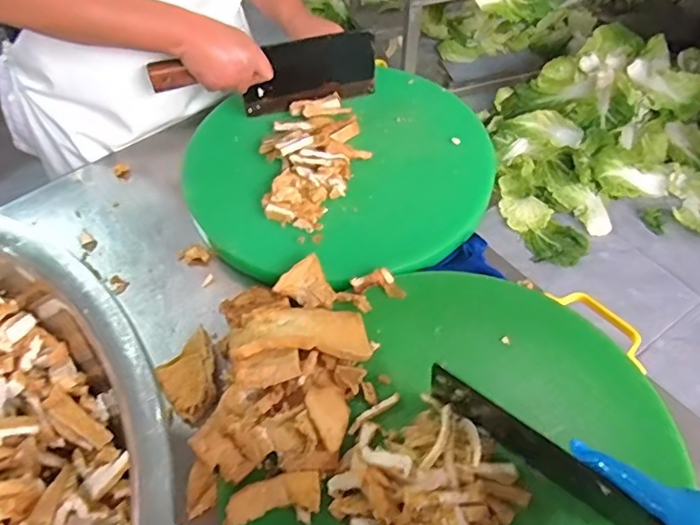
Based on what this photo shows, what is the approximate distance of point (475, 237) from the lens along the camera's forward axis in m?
0.675

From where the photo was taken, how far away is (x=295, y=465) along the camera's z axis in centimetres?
49.2

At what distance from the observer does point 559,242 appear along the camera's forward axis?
1713mm

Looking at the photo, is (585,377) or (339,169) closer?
(585,377)

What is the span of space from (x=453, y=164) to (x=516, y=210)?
1.147m

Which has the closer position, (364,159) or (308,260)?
(308,260)

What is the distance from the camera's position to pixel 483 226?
1800 mm

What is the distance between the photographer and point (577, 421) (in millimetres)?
525

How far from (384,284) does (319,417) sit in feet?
0.563

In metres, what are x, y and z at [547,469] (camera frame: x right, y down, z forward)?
(0.174, 0.182, 0.487)

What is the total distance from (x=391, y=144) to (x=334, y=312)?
27.4 cm

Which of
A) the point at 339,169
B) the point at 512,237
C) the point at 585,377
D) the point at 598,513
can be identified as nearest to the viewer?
the point at 598,513

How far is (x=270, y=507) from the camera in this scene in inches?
18.74

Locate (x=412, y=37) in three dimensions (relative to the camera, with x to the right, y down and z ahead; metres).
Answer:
(0.192, -0.693, 1.702)

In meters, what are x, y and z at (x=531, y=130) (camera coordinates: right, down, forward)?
(0.633, -0.462, 1.928)

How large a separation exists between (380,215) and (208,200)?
0.212 metres

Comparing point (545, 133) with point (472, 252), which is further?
point (545, 133)

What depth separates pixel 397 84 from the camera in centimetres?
83.4

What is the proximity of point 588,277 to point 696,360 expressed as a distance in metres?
0.353

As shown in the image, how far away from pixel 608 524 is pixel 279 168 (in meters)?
0.531

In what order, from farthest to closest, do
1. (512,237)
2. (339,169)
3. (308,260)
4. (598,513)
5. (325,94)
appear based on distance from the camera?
(512,237), (325,94), (339,169), (308,260), (598,513)

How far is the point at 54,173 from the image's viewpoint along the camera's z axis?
0.879 meters

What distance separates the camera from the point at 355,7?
2262 millimetres
